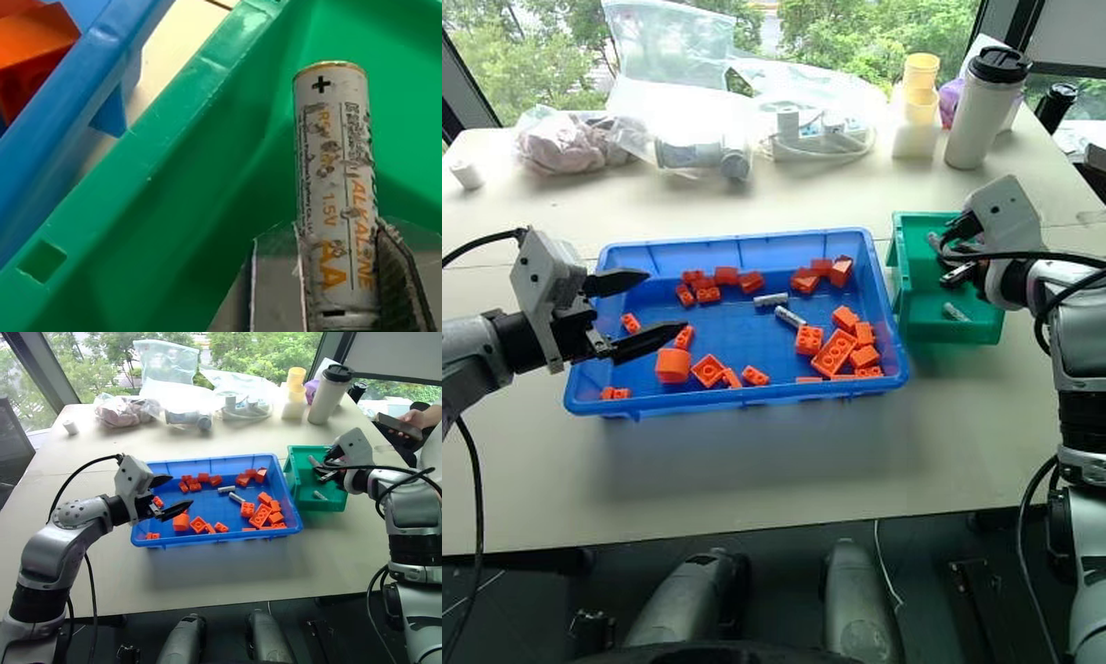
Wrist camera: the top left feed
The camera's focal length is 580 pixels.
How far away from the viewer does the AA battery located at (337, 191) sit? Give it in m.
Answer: about 0.102 meters
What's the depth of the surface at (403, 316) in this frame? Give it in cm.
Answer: about 7.1 centimeters
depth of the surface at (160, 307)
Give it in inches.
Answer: about 7.4 inches
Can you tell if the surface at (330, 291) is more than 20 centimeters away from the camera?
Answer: no
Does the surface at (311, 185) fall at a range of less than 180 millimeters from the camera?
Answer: yes
